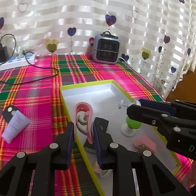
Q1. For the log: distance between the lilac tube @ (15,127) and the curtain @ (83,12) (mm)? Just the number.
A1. 496

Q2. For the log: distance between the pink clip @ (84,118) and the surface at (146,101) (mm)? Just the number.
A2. 88

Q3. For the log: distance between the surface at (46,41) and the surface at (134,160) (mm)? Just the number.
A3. 533

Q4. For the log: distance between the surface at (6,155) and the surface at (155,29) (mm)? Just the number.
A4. 786

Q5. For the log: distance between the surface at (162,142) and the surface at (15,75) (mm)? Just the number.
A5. 473

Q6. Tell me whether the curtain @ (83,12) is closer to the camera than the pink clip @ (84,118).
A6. Nope

